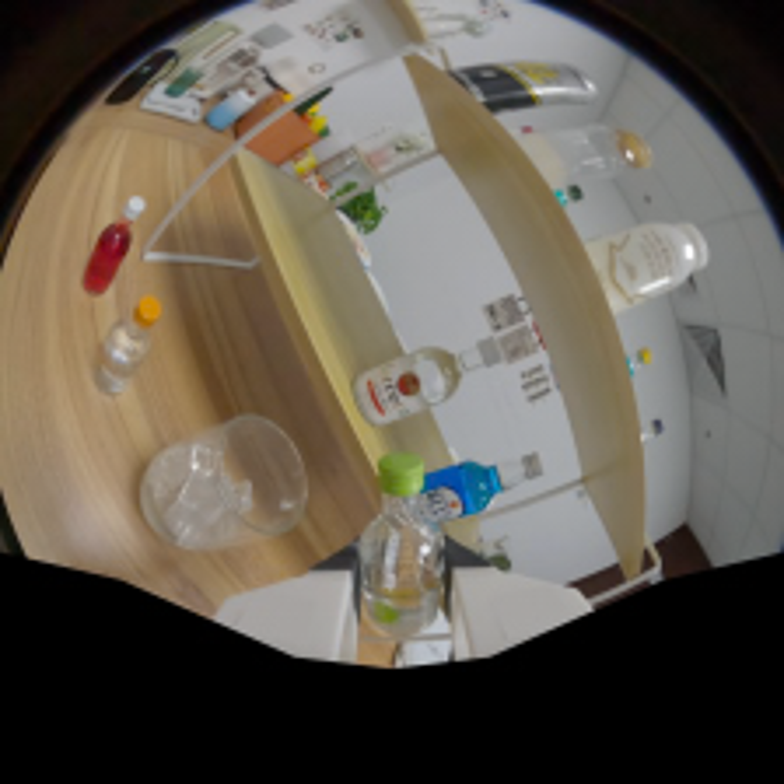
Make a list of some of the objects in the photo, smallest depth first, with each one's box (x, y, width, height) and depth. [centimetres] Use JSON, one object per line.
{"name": "wooden shelf", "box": [406, 56, 238, 522], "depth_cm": 17.0}
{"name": "white bottle", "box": [354, 340, 150, 87], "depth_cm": 18.7}
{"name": "blue bottle", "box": [420, 455, 122, 73], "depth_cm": 19.8}
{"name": "wooden shelf", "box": [234, 154, 246, 392], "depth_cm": 21.8}
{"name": "green potted plant", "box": [329, 182, 59, 52], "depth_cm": 120.7}

